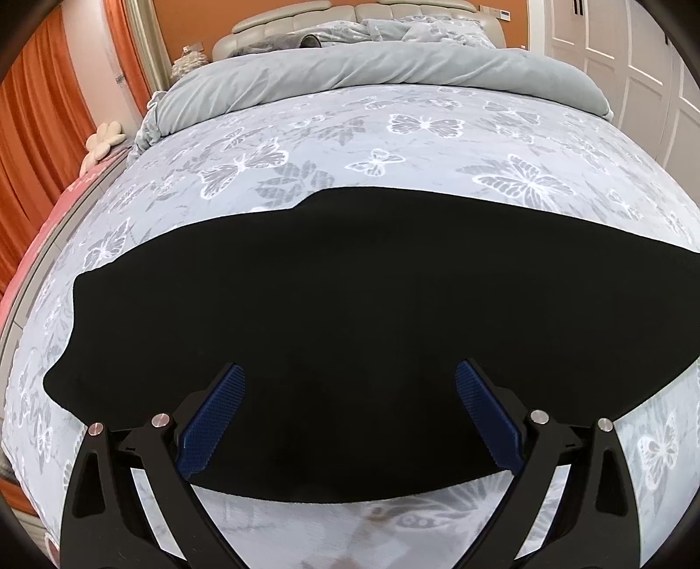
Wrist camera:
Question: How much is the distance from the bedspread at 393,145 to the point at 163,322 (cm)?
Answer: Around 33.1 centimeters, point to point.

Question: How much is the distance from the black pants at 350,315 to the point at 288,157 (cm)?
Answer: Around 28.4 centimeters, point to point.

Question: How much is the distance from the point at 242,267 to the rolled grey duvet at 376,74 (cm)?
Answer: Around 72.4 centimeters, point to point.

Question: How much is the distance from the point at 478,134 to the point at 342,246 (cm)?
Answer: Around 32.2 centimeters, point to point.

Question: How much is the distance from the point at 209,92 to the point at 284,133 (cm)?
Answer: Around 56.3 centimeters, point to point.

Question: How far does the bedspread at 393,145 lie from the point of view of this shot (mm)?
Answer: I'd say 321 millimeters.

